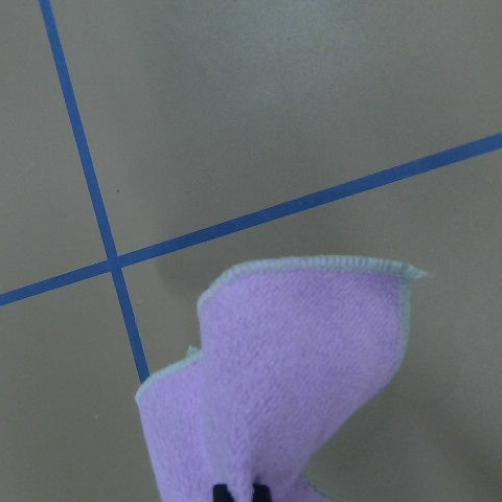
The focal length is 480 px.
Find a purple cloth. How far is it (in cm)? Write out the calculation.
Position in the image: (302, 334)
Edges: (150, 379), (390, 379)
Size in the image = 390 - 150 = 240 px
True size ≈ 9.4 cm
Distance = focal length × true size / size in the image = 480 × 9.4 / 240 = 18.8 cm
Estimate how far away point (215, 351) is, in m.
0.182
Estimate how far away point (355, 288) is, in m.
0.183
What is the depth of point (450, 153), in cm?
33.2
